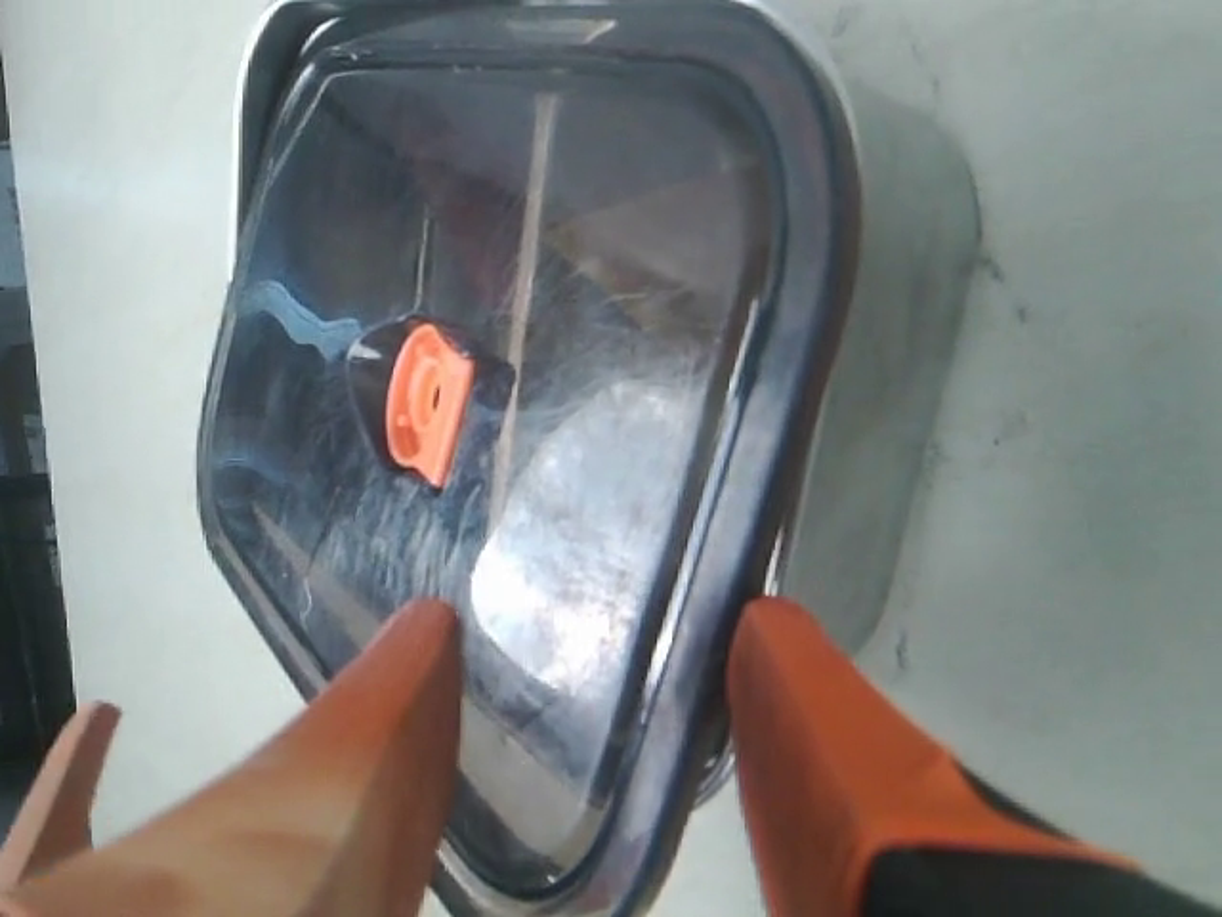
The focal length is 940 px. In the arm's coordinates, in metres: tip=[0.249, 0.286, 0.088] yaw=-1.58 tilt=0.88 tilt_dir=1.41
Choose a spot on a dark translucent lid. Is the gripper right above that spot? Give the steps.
Dark translucent lid: at (506, 277)
Spot straight below the gripper: (653, 648)
Error right in the image ~ -0.057 m
Error up in the image ~ 0.043 m
Image right, in the arm's axes = (cos(yaw), sin(yaw)) = (cos(-1.58), sin(-1.58)) = (-0.009, -1.000)
Image up, in the arm's axes = (-sin(yaw), cos(yaw)) = (1.000, -0.009)
Move = error right * image right + error up * image up = -0.057 * (-0.009, -1.000) + 0.043 * (1.000, -0.009) = (0.044, 0.057) m
Goal = tip + move = (0.249, 0.286) + (0.044, 0.057) = (0.293, 0.343) m
Length of the move = sqrt(0.044**2 + 0.057**2) = 0.072 m
Lined up (within 0.02 m)? 0.072 >= 0.02, so no
